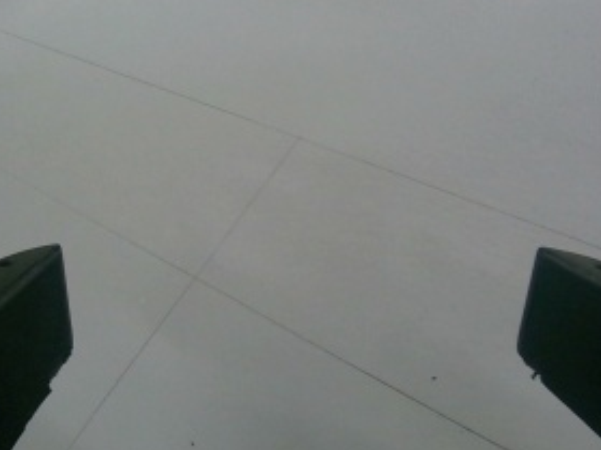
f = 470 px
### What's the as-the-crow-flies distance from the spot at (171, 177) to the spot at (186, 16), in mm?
Close to 139 mm.

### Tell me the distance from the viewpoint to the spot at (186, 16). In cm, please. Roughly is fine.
The depth is 32 cm.

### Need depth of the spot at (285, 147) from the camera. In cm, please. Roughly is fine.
25 cm or so.

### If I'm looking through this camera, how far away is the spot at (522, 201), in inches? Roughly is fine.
Its depth is about 9 in.

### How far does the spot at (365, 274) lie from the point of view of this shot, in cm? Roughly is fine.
Somewhere near 20 cm.

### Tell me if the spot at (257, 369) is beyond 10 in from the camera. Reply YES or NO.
NO

